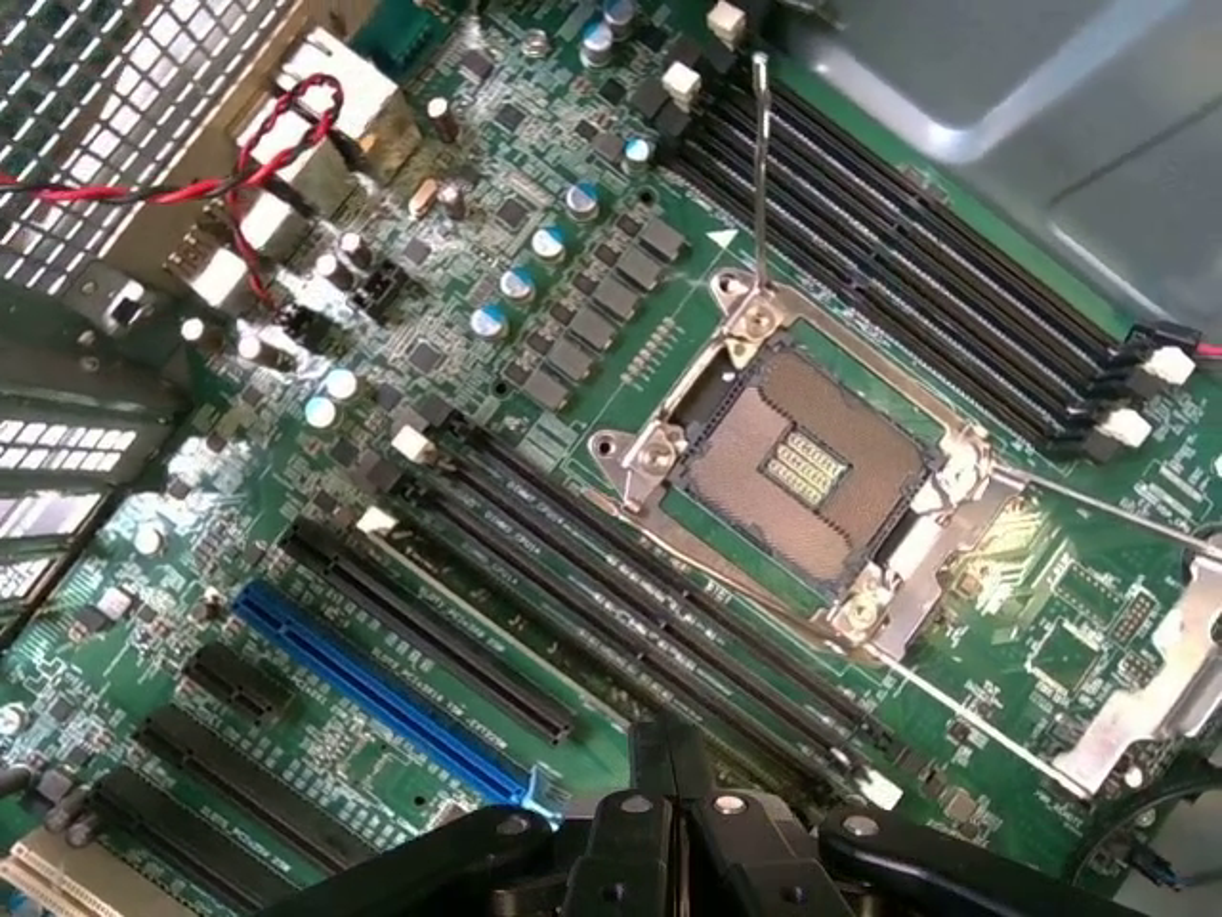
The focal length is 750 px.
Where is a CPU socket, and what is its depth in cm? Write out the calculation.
Location: (810, 470)
Edge pixels: (720, 584), (883, 353)
Size in the image = √((883 - 720)² + (584 - 353)²) = 283 px
True size ≈ 7.9 cm
Distance = focal length × true size / size in the image = 750 × 7.9 / 283 = 20.9 cm
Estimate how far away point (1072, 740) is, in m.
0.203
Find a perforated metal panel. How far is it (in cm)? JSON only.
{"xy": [132, 94], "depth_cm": 14.6}
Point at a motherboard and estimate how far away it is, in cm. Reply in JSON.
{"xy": [571, 381], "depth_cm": 20.5}
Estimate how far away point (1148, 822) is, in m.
0.207
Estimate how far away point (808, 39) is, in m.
0.204
